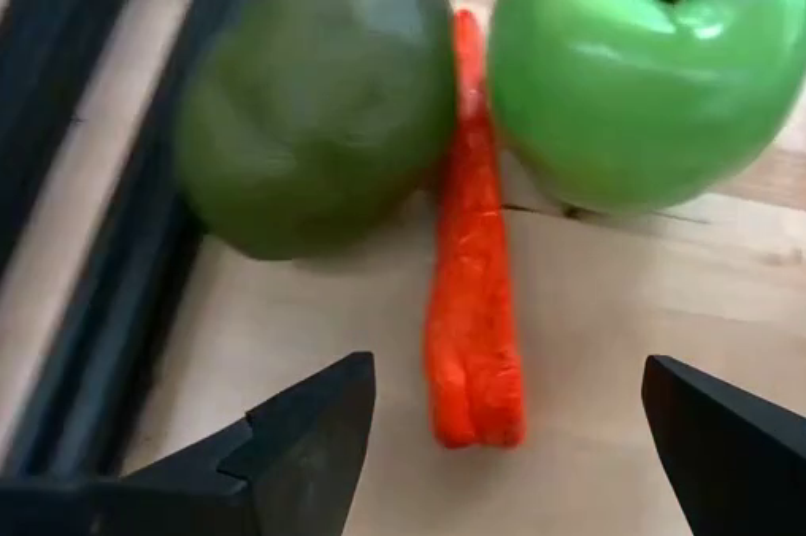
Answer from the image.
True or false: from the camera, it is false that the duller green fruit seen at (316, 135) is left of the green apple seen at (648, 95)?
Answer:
false
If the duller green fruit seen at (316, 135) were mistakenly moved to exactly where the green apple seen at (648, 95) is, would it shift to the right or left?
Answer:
right
